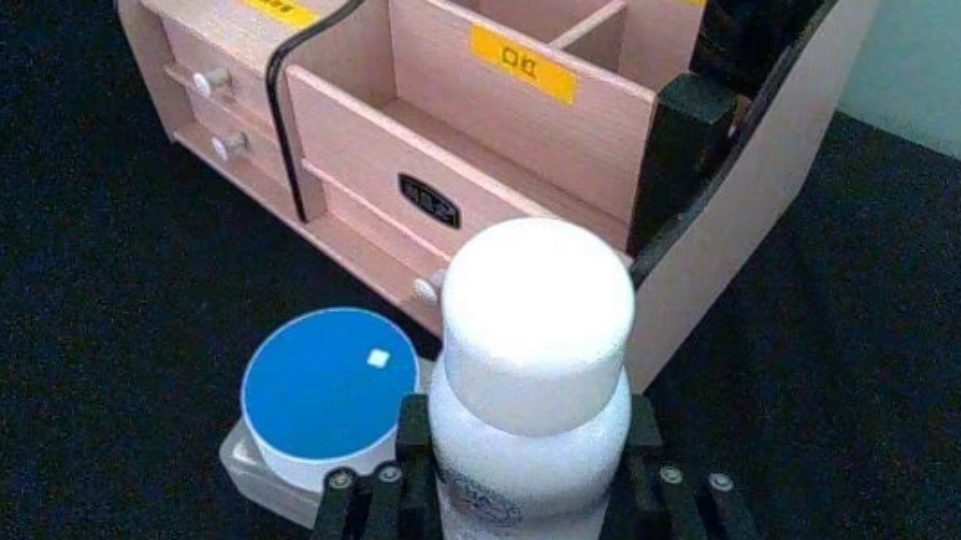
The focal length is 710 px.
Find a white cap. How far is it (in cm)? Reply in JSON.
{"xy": [538, 297], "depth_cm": 11.8}
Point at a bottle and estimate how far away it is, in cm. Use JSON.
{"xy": [529, 409], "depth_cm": 12.1}
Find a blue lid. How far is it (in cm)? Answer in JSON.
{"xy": [326, 382], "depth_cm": 21.6}
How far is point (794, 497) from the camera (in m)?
0.246
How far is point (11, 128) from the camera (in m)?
0.390
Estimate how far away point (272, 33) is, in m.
0.307
